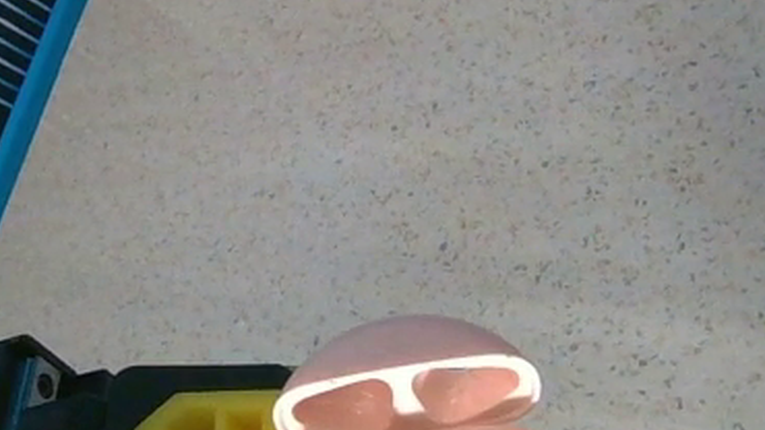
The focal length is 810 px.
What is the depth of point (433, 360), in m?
0.138
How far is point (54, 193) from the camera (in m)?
0.668
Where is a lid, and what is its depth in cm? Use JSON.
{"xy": [416, 375], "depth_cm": 14.0}
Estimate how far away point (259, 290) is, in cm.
47.2
